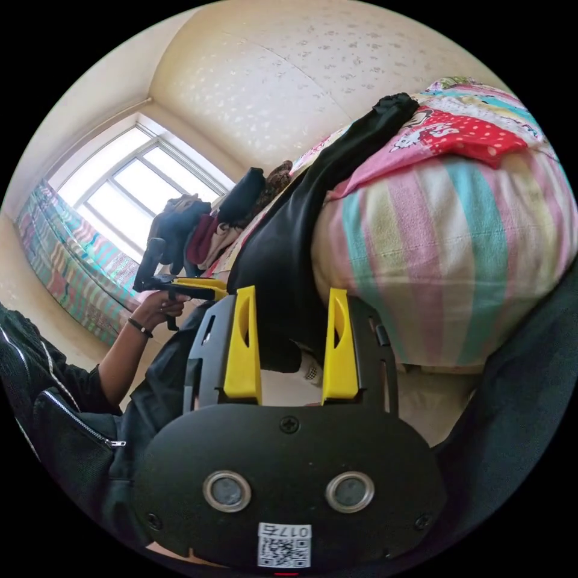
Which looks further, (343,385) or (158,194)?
(158,194)

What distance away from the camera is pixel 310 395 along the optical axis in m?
0.790

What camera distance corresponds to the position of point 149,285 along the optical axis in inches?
10.42

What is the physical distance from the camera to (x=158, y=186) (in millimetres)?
1471

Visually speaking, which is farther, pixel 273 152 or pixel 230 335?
pixel 273 152

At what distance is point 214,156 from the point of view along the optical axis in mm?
1710

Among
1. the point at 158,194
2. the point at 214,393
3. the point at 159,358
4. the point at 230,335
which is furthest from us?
the point at 158,194

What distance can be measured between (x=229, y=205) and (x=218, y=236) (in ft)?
0.499

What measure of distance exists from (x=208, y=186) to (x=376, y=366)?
269.9cm

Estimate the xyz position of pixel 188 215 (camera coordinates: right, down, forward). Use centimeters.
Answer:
(-45.3, -35.3, 62.9)

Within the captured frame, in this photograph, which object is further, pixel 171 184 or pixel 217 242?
pixel 171 184

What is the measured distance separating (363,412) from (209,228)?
2.741ft

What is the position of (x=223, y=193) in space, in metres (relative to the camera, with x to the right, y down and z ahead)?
(-0.922, -1.410, 2.023)

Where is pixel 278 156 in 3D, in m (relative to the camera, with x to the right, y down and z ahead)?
(-0.134, -1.714, 1.698)

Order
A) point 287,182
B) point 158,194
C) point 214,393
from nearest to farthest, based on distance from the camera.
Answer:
1. point 214,393
2. point 287,182
3. point 158,194

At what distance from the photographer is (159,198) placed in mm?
1498

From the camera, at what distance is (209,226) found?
696mm

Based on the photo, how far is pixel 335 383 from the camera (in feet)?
0.203

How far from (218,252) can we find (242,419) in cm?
82.6

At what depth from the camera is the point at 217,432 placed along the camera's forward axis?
0.040m

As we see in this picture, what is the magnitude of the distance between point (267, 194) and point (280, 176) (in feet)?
0.322

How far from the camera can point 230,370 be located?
66 millimetres

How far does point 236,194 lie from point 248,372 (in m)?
0.769
